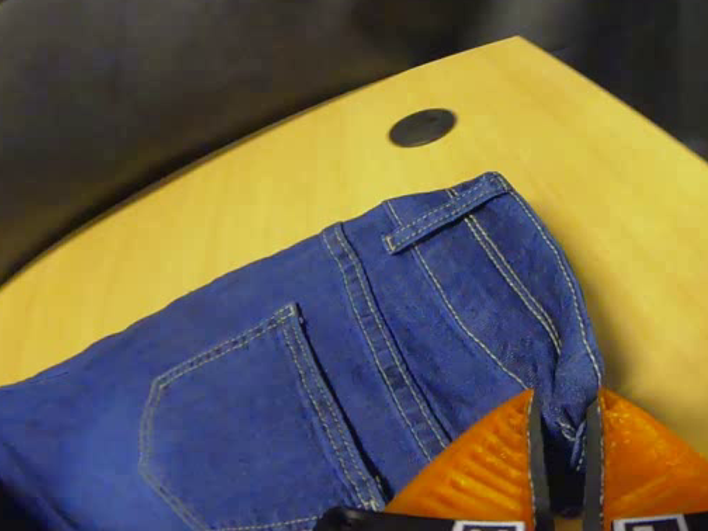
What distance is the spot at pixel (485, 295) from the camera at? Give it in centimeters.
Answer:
17.8 cm.
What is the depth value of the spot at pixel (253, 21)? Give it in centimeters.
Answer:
35.0 cm.
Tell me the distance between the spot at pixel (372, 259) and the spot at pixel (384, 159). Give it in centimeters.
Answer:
11.7 cm.
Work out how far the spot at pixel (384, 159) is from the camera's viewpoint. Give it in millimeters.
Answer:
310 mm.
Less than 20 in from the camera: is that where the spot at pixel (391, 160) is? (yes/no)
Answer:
Yes.
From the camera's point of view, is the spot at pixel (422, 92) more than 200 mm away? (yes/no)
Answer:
Yes.
